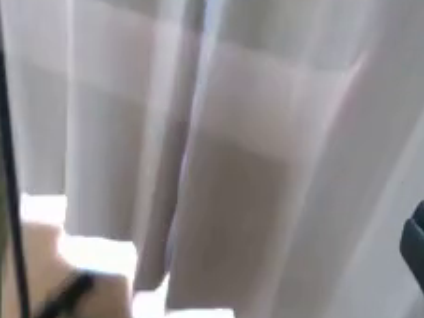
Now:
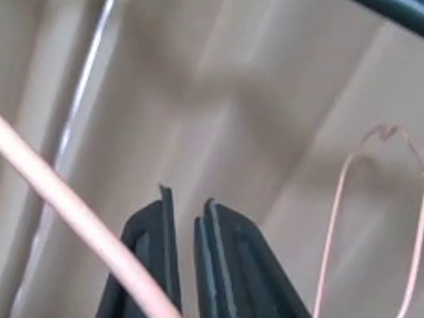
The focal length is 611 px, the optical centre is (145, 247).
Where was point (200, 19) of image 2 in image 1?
out of view
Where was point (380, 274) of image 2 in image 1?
out of view
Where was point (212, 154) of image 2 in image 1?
out of view
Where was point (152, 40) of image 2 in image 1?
out of view
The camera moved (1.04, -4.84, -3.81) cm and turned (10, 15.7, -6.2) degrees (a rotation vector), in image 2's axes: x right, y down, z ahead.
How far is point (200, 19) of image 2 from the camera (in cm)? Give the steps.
Match in image 1: out of view, so can't triangulate
Depth: about 61.5 cm
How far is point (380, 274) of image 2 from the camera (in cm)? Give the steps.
Match in image 1: out of view, so can't triangulate
Depth: about 66.7 cm
